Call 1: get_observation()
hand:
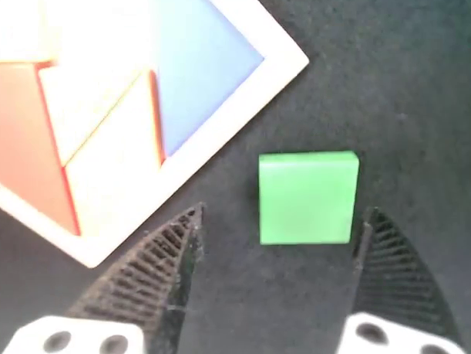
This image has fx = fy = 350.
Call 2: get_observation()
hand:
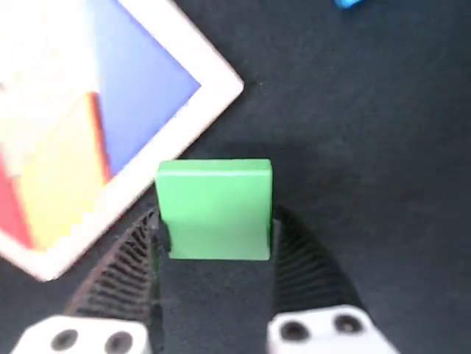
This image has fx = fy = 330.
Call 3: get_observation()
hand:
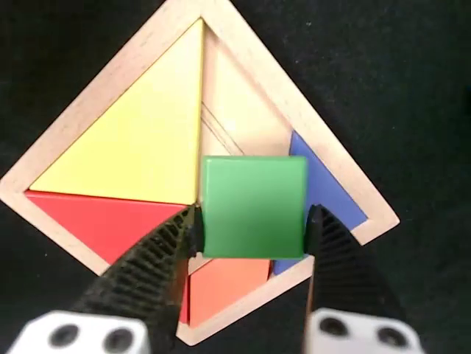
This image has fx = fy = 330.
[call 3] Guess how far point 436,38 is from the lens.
112 mm
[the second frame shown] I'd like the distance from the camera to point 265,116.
121 mm
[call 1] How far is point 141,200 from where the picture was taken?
136 mm
